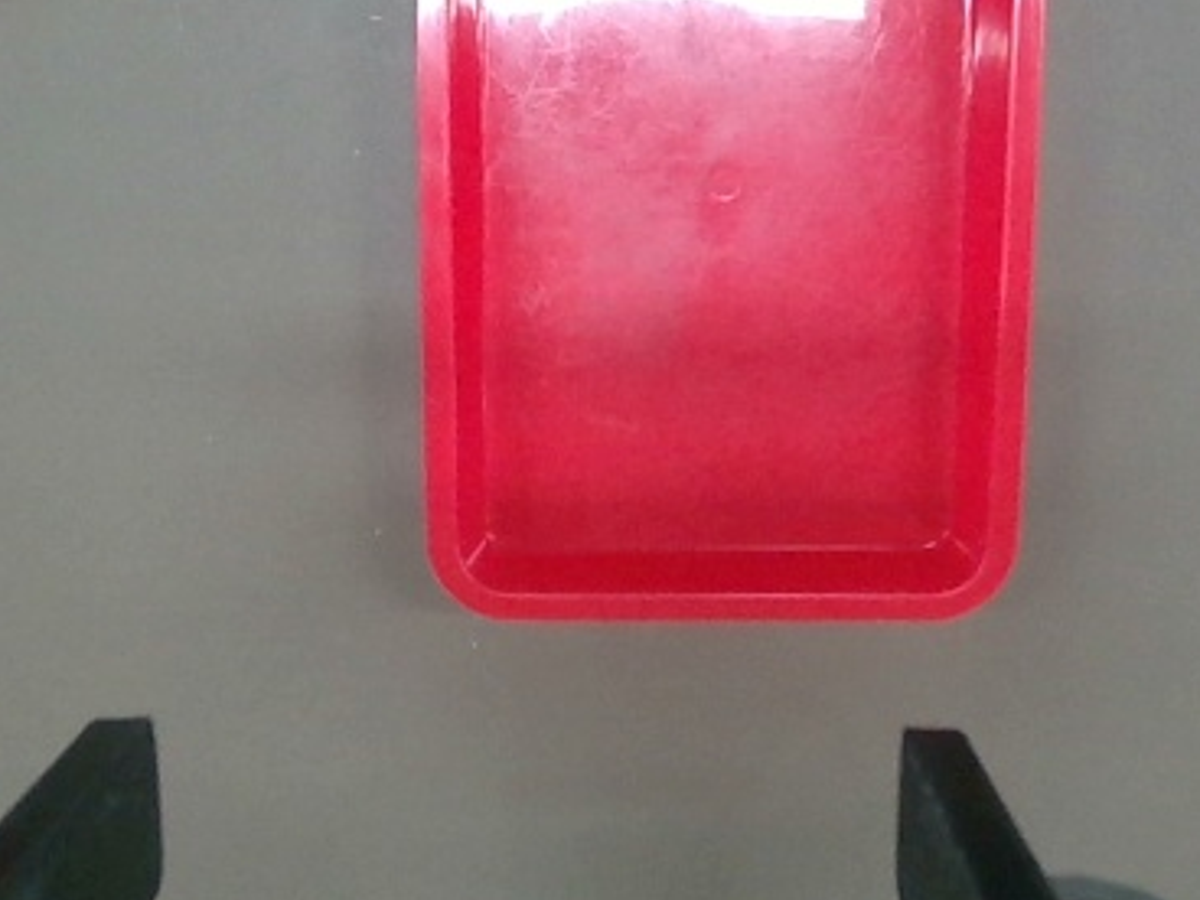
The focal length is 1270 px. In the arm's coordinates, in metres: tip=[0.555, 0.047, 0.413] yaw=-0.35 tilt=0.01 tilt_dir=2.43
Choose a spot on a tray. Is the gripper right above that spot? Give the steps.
Tray: at (728, 86)
Spot straight below the gripper: (601, 324)
Gap right in the picture ≈ 0.058 m
Gap up in the picture ≈ 0.106 m
Picture right, in the arm's axes = (cos(yaw), sin(yaw)) = (cos(-0.35), sin(-0.35)) = (0.939, -0.343)
Picture up, in the arm's axes = (-sin(yaw), cos(yaw)) = (0.343, 0.939)
Move = gap right * picture right + gap up * picture up = 0.058 * (0.939, -0.343) + 0.106 * (0.343, 0.939) = (0.091, 0.080) m
Goal = tip + move = (0.555, 0.047) + (0.091, 0.080) = (0.646, 0.127) m
Distance to move = sqrt(0.091^2 + 0.080^2) = 0.121 m
Lined up (within 0.02 m)? 0.121 >= 0.02, so no
